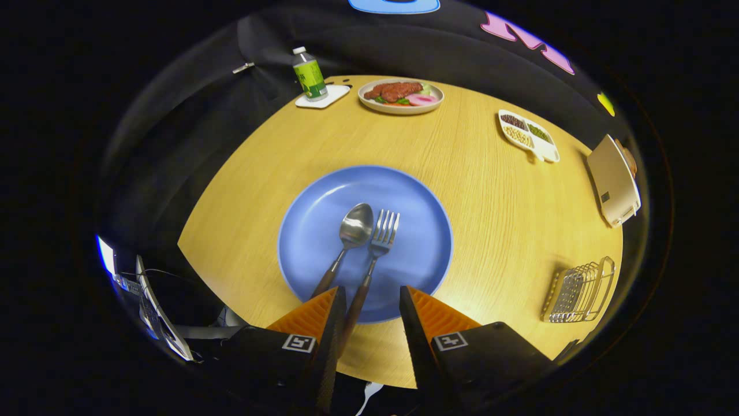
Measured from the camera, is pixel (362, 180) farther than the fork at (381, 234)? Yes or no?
Yes.
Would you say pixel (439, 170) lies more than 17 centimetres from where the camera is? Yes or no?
Yes.
